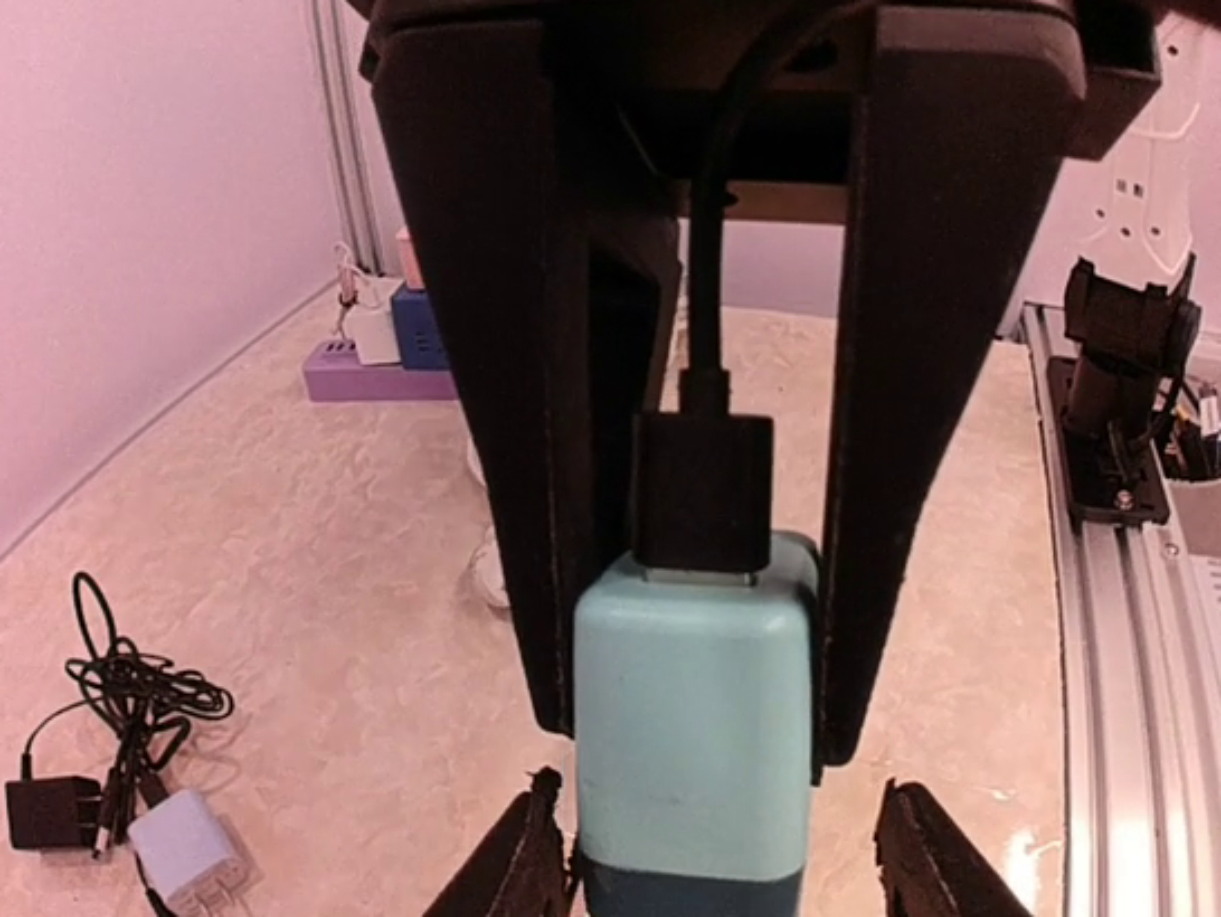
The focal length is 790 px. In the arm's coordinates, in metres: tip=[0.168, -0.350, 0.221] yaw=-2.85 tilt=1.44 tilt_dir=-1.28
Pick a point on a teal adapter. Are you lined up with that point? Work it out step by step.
Teal adapter: at (692, 663)
Going straight down, the gripper lands at: (721, 821)
Gap right in the picture ≈ -0.002 m
Gap up in the picture ≈ -0.001 m
Picture right, in the arm's axes = (cos(yaw), sin(yaw)) = (cos(-2.85), sin(-2.85)) = (-0.958, -0.287)
Picture up, in the arm's axes = (-sin(yaw), cos(yaw)) = (0.287, -0.958)
Move = gap right × picture right + gap up × picture up = -0.002 × (-0.958, -0.287) + (-0.001) × (0.287, -0.958) = (0.002, 0.002) m
Goal = tip + move = (0.168, -0.350) + (0.002, 0.002) = (0.170, -0.348) m
Distance to move = √(0.002² + 0.002²) = 0.003 m
Lined up (within 0.02 m)? 0.003 < 0.02, so yes
